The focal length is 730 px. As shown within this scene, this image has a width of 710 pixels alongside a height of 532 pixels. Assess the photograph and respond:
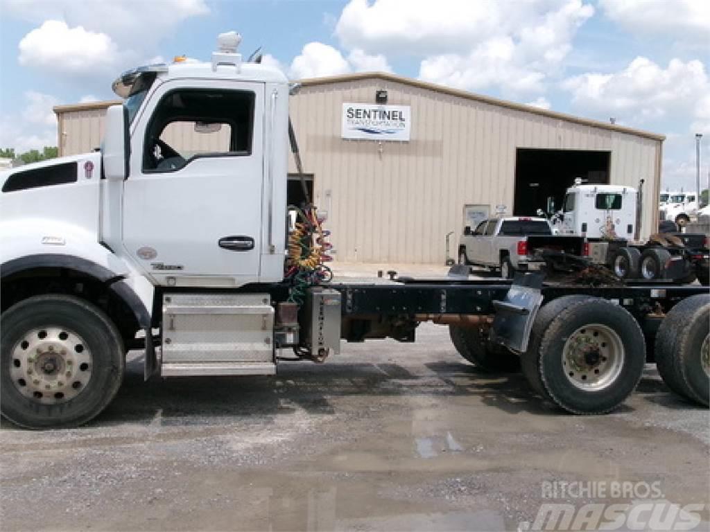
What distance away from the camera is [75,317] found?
549 centimetres

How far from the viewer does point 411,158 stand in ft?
82.5

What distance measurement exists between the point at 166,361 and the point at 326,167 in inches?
767

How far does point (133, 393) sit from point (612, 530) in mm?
4461

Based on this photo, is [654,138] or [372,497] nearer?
[372,497]

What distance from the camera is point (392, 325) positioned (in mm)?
6875

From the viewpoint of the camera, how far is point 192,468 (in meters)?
4.83

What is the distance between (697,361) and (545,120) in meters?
20.6

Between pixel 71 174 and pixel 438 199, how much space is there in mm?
20556

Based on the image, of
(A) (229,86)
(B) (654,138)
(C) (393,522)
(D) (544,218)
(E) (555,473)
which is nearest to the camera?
(C) (393,522)

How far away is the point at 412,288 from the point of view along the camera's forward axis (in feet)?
21.4

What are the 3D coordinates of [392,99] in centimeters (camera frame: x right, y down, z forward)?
(125, -562, 2470)

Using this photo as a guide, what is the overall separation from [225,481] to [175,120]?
3.26 m

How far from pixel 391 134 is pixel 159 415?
19.8 meters

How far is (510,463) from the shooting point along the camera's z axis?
512 cm

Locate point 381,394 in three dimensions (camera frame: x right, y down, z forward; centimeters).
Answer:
(26, 124, 705)

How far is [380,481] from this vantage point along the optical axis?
4.70 m

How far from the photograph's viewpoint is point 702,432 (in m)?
5.96

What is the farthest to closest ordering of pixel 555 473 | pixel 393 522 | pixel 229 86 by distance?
1. pixel 229 86
2. pixel 555 473
3. pixel 393 522

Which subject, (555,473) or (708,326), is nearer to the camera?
(555,473)

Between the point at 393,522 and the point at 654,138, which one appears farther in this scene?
the point at 654,138

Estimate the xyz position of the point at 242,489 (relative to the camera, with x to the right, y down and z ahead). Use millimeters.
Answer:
(-691, 1371, 4496)

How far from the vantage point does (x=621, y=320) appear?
643cm
